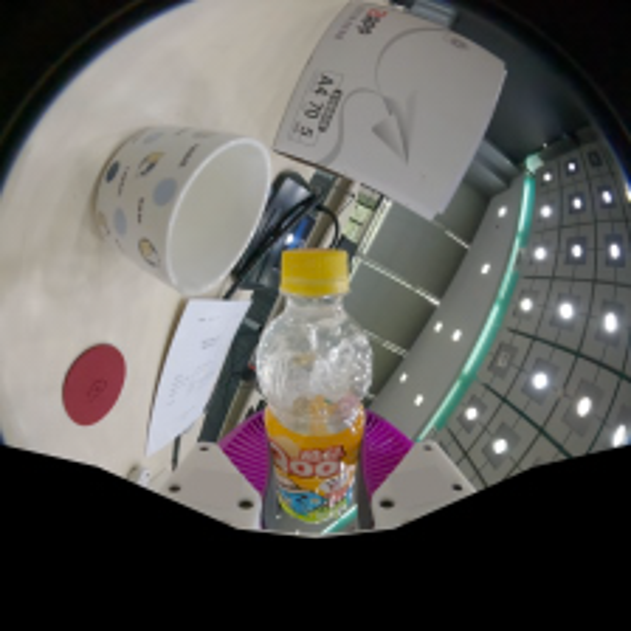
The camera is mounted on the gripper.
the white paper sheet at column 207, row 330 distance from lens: 34 centimeters.
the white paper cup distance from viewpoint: 16 centimeters.
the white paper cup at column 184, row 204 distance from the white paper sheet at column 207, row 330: 22 centimeters.
